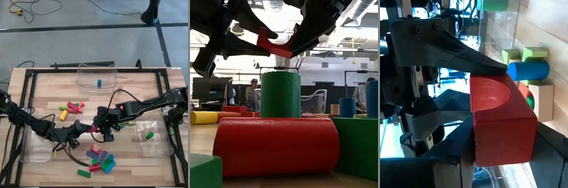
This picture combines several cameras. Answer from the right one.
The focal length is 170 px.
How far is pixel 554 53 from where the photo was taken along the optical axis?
10.03 inches

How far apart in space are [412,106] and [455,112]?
4.5 cm

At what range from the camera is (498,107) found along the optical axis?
8.6 centimetres

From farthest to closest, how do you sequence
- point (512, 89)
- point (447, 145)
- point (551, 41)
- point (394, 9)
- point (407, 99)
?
point (551, 41), point (407, 99), point (394, 9), point (512, 89), point (447, 145)

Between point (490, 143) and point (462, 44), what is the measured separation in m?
0.091

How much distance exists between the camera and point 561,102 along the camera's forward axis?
0.817 feet

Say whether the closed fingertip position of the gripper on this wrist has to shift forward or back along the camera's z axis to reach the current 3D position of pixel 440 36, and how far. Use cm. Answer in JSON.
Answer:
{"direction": "forward", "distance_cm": 3.8}

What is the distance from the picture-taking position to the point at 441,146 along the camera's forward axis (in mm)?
67

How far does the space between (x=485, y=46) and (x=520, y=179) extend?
40.7 centimetres

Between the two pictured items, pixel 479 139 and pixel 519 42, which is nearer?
pixel 479 139

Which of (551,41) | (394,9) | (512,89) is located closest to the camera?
(512,89)

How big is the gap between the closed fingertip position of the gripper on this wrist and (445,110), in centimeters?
5.5

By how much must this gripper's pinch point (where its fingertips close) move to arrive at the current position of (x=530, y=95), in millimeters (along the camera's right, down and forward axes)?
(82, -18, 178)

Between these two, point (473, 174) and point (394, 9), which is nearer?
point (473, 174)

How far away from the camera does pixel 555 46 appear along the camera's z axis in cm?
25.0

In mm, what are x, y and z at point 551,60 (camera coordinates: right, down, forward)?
(123, -53, 263)

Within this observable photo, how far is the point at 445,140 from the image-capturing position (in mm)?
72

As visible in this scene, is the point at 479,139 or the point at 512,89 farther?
the point at 512,89

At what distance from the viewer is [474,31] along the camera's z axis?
0.538 metres

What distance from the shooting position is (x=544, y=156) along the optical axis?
0.072 meters

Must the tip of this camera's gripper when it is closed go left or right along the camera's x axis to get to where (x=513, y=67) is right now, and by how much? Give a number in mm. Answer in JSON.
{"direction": "right", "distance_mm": 45}

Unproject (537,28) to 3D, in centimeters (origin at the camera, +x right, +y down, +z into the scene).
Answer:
(11.1, -11.4, 28.7)

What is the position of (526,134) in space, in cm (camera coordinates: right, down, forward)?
(2.5, 1.9, 7.8)

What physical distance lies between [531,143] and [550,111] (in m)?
0.209

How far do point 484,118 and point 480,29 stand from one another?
0.508 m

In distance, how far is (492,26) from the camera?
487mm

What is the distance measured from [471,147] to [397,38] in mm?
89
